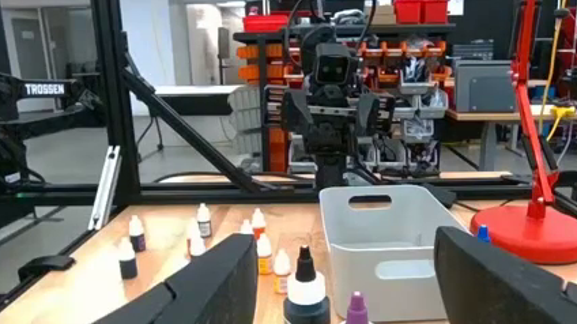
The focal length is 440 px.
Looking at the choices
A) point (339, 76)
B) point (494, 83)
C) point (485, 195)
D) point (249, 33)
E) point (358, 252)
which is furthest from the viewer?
point (249, 33)

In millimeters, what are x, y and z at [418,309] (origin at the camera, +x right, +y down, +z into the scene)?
(128, 145, 425)

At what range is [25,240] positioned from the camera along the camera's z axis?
2.843m

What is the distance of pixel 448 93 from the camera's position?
237.7cm

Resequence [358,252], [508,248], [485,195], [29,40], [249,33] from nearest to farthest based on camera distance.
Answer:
1. [358,252]
2. [508,248]
3. [485,195]
4. [249,33]
5. [29,40]

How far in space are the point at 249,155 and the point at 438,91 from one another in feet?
4.224

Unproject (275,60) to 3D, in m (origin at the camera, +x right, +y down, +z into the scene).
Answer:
(-0.075, -0.605, 2.639)

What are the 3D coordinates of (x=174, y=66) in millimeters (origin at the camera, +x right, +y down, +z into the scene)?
(-1318, -1117, 5183)

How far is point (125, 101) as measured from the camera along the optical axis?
744 mm

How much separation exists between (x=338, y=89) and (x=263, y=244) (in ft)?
0.781

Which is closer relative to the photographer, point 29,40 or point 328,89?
point 328,89

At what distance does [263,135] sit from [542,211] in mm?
2248

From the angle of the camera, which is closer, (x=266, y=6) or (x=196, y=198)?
(x=196, y=198)

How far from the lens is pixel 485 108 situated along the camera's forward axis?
226.5 cm

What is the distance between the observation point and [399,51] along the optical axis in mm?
2274

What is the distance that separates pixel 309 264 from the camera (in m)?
0.311

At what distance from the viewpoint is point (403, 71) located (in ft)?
7.469

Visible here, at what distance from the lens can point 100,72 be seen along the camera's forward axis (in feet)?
2.389

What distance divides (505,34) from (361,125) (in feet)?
15.547

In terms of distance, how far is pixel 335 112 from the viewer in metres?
0.614

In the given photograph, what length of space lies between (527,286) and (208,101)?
3788 millimetres

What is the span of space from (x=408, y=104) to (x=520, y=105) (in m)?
1.703

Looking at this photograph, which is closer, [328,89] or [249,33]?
[328,89]
